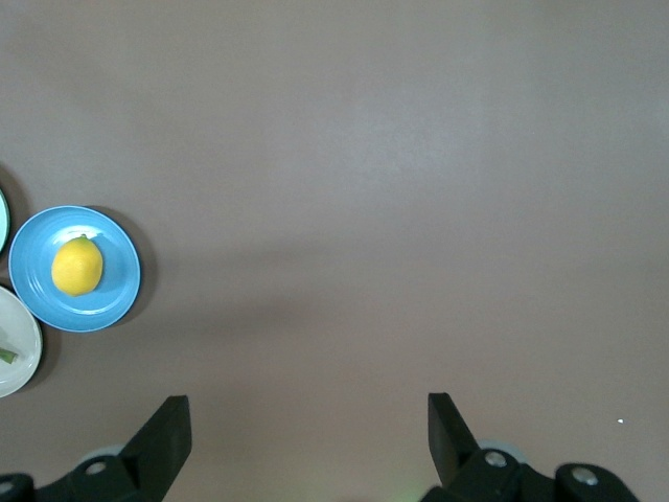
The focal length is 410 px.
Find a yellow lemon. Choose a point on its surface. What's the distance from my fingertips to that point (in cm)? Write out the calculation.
Where the fingertips would meet: at (310, 400), depth ≈ 16.4 cm
Yellow lemon: at (78, 267), depth ≈ 57.7 cm
Ahead = object depth - fingertip depth = 57.7 - 16.4 = 41.3 cm
Right of the fingertips ≈ -36.1 cm
Down from the fingertips ≈ -3.9 cm
Straight-line distance = √(ahead² + right² + down²) = √(41.3² + (-36.1)² + (-3.9)²) = 55.0 cm
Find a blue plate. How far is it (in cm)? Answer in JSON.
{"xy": [116, 298], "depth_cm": 63.8}
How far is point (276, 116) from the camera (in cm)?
61.6
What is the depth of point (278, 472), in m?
0.703
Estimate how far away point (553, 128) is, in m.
0.622
